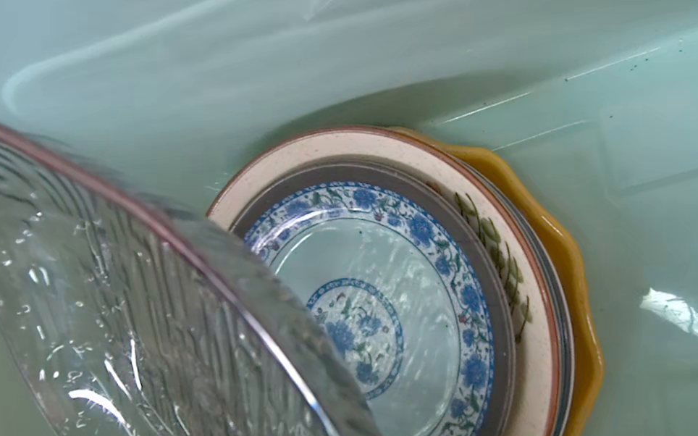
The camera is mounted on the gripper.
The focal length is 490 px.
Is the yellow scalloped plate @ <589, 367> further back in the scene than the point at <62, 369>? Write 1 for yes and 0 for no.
1

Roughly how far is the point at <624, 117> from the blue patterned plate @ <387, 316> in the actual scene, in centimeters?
14.1 centimeters.

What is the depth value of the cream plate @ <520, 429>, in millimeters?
178 millimeters.

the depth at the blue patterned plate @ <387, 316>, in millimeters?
222 millimeters.

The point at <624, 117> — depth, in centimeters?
21.8 centimeters.

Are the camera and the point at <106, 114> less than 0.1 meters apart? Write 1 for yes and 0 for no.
0

